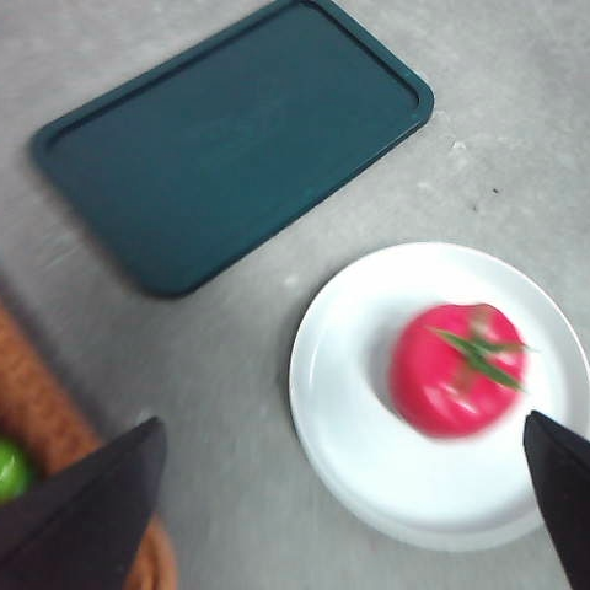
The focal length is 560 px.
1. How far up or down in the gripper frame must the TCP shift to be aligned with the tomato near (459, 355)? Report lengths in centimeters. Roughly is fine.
6 centimeters down.
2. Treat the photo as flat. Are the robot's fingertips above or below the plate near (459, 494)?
Above.
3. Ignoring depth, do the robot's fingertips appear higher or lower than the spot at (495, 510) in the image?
Higher.
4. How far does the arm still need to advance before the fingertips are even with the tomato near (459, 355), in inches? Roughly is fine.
6 inches.
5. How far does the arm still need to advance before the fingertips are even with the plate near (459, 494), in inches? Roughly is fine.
6 inches.
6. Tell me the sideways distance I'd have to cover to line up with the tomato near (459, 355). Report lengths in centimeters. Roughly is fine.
6 centimeters to the right.
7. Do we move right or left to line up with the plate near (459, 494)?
Right.
